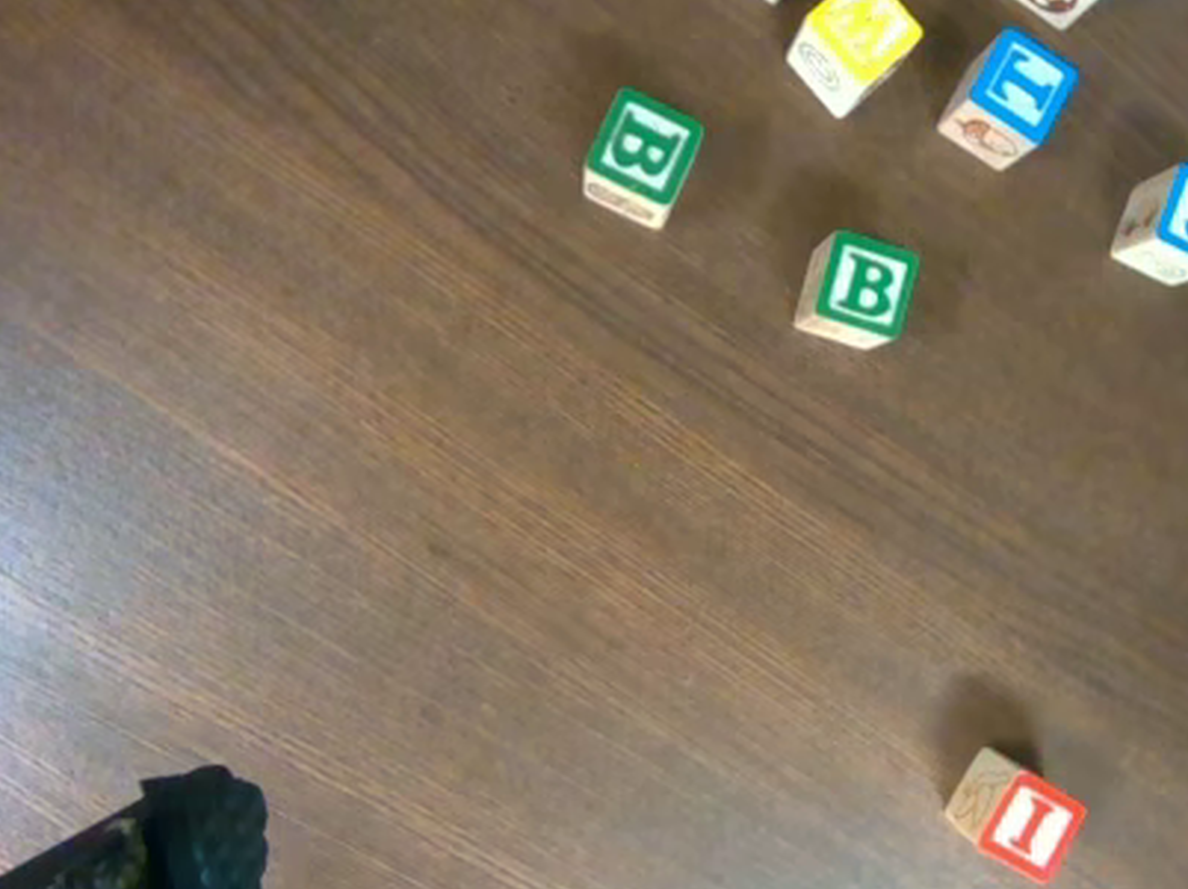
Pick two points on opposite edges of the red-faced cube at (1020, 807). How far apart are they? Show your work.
Real size ≈ 3.0 cm
Edges: (992, 854), (1038, 778)
Apparent size = √((1038 - 992)² + (854 - 778)²) = 89 px
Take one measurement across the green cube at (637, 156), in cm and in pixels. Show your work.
Real size ≈ 3.1 cm
Edges: (597, 136), (684, 179)
Apparent size = √((684 - 597)² + (179 - 136)²) = 97 px
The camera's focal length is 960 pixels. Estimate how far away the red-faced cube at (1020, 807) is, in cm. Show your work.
Depth = focal length · real size / apparent size = 960 · 3.0 / 89 = 32.4 cm
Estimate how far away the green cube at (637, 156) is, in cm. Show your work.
Depth = focal length · real size / apparent size = 960 · 3.1 / 97 = 30.7 cm
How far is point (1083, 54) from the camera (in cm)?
36.4
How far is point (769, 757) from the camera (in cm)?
34.5
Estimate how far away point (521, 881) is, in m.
0.33
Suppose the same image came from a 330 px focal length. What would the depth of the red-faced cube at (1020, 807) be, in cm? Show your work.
Depth = focal length · real size / apparent size = 330 · 3.0 / 89 = 11.1 cm
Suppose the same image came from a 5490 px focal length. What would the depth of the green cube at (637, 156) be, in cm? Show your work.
Depth = focal length · real size / apparent size = 5490 · 3.1 / 97 = 175.5 cm
